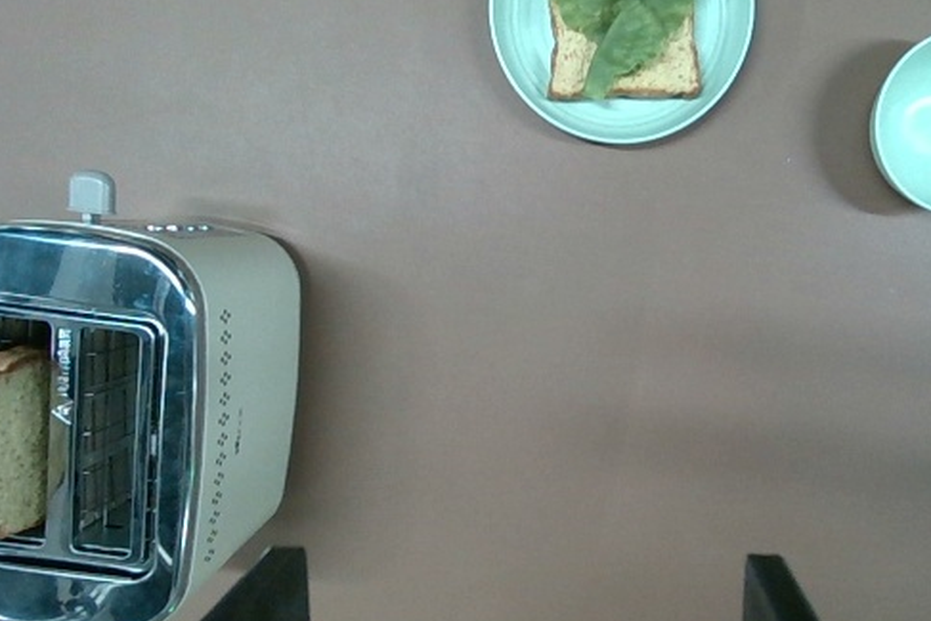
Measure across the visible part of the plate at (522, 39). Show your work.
Real size ≈ 20.0 cm
Edge pixels: (490, 6), (754, 6)
Size in the image = 754 - 490 = 264 px
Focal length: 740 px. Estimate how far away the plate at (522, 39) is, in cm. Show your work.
Depth = focal length · real size / size in the image = 740 · 20.0 / 264 = 56.1 cm
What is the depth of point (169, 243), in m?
0.44
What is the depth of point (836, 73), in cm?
58.3
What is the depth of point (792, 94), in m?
0.58
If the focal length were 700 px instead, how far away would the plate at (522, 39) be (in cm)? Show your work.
Depth = focal length · real size / size in the image = 700 · 20.0 / 264 = 53.0 cm
